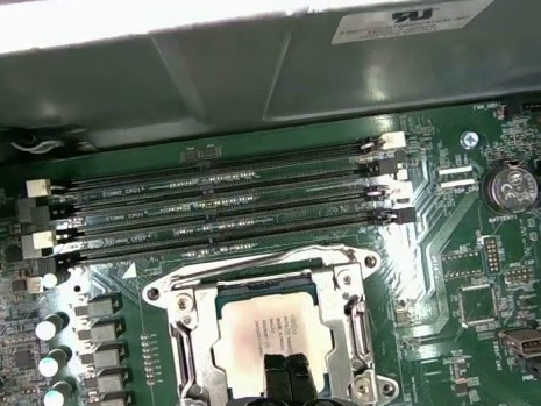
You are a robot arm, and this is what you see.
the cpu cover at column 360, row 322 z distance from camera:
19.7 cm
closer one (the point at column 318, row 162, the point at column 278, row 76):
The point at column 278, row 76
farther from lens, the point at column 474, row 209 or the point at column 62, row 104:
The point at column 474, row 209
